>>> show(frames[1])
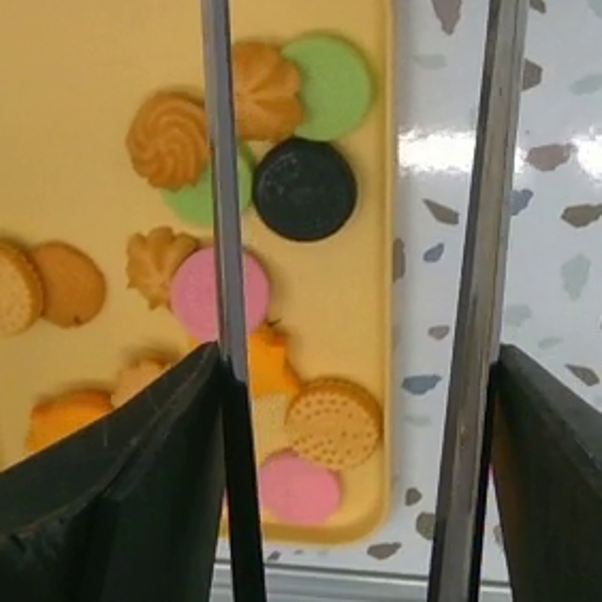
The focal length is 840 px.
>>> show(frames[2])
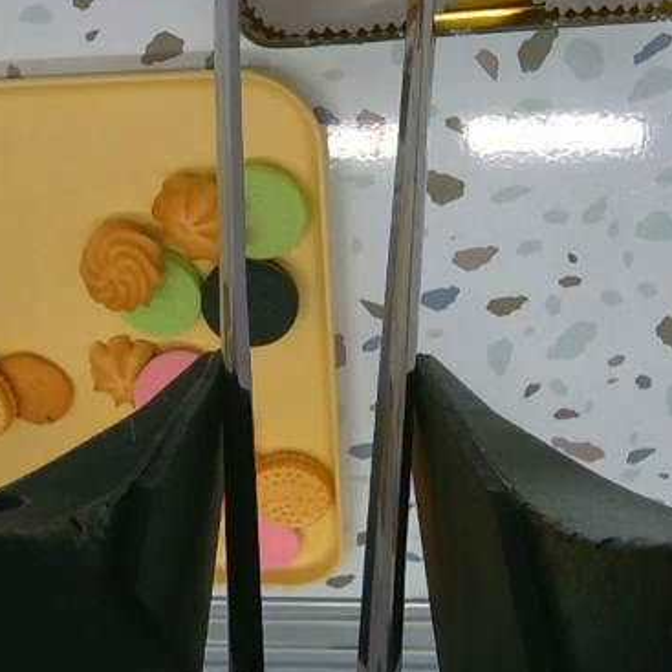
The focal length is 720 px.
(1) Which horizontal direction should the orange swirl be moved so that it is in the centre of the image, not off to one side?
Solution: Right
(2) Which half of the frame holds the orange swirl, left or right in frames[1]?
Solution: Left
